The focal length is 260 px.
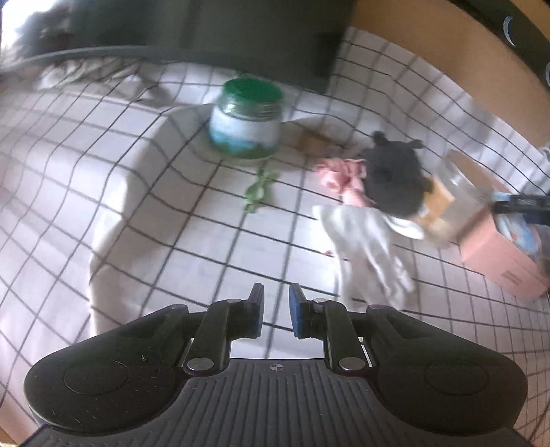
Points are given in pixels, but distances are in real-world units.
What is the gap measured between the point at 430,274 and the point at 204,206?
25.0 centimetres

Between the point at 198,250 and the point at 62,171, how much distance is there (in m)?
0.166

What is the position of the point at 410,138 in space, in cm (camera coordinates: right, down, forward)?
(21.8, -14.3, 35.7)

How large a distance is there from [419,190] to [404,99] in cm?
19.4

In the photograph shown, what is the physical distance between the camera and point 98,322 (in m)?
0.137

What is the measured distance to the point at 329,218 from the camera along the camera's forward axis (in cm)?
23.8

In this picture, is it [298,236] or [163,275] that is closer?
[163,275]

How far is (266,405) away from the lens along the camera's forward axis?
0.047 meters

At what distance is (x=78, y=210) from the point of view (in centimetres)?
18.3

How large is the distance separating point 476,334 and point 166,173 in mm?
379

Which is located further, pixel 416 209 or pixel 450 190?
pixel 416 209

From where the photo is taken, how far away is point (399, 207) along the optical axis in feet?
0.848

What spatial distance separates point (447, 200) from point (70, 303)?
14.21 inches

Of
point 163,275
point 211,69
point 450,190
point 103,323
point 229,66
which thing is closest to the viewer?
point 103,323

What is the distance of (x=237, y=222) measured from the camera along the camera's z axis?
231 mm

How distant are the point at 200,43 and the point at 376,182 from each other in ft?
0.863

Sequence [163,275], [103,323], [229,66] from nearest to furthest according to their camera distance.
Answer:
[103,323], [163,275], [229,66]

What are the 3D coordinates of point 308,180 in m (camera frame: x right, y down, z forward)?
(0.038, -0.055, 0.291)

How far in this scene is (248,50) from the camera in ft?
0.791

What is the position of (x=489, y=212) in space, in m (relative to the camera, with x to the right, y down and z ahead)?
(0.273, -0.019, 0.244)

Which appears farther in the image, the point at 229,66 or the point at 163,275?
the point at 229,66

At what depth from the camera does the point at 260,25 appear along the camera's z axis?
8.57 inches

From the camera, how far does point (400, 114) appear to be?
0.348 m
